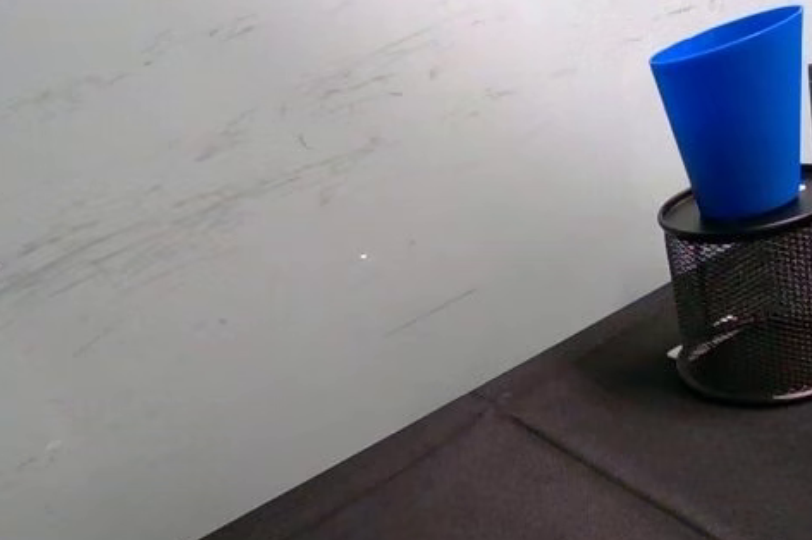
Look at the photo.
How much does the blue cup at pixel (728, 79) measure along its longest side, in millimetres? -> About 93 mm
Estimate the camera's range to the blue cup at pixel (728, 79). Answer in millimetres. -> About 291 mm
